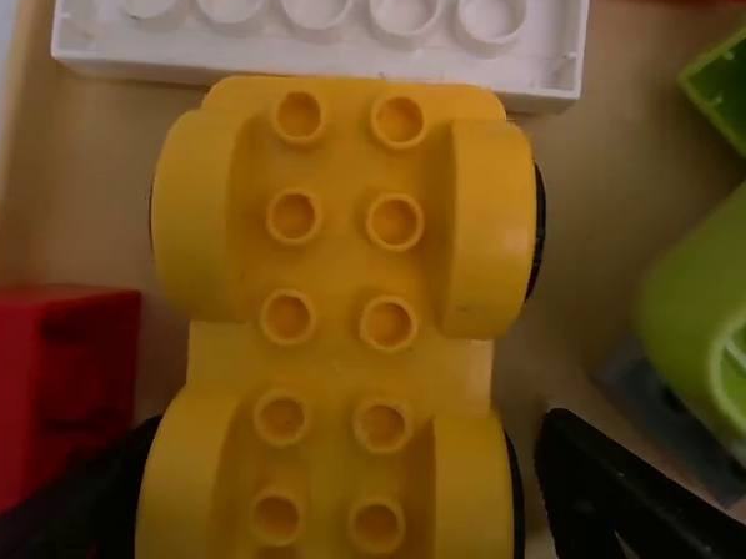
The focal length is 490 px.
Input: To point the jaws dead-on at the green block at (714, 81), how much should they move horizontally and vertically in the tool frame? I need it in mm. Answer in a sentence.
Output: The alignment correction needed for the green block at (714, 81) in the gripper frame is 65 mm right and 64 mm up.
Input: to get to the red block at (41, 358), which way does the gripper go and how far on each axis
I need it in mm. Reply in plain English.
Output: 48 mm left, 28 mm up and 11 mm back to reach the red block at (41, 358).
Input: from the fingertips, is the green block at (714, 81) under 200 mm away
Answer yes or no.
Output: yes
